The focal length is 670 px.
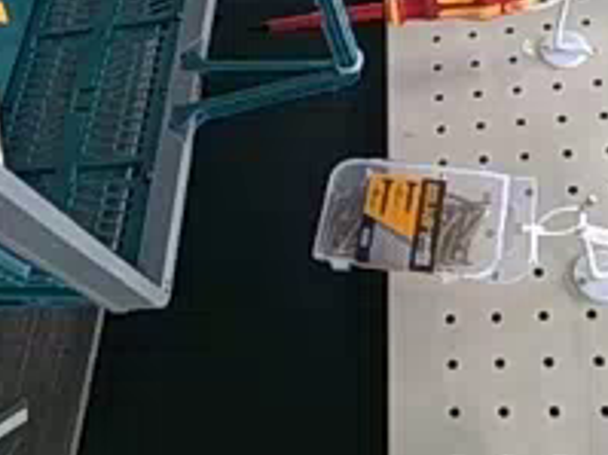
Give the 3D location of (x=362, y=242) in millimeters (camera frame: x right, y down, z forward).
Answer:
(33, 8, 379)

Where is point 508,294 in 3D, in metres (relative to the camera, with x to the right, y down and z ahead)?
(0.132, 0.043, 0.425)

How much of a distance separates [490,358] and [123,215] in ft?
0.808

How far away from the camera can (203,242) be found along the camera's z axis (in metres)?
0.552

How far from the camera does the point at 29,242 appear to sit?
0.300m

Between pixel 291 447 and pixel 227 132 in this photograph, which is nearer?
pixel 291 447

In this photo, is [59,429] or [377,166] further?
[59,429]

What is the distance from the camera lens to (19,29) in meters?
0.505

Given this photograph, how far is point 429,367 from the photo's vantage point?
41.9cm

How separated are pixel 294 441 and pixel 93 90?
0.282m

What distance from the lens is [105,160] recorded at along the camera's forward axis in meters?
0.435

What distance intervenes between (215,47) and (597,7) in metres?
0.340

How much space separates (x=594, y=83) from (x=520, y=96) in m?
0.053

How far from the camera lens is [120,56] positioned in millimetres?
480

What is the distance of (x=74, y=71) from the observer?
482 millimetres

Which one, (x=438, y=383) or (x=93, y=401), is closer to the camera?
(x=438, y=383)

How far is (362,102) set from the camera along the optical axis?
1.826 ft

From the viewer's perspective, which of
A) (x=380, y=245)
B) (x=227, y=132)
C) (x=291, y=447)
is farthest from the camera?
(x=227, y=132)

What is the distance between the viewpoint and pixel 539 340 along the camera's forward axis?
16.08 inches

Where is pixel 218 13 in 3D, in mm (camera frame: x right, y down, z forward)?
(-84, -212, 645)

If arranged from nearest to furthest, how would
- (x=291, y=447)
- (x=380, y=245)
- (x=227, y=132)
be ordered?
(x=380, y=245)
(x=291, y=447)
(x=227, y=132)

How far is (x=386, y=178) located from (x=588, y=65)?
209mm

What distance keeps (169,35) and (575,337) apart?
34.2 cm
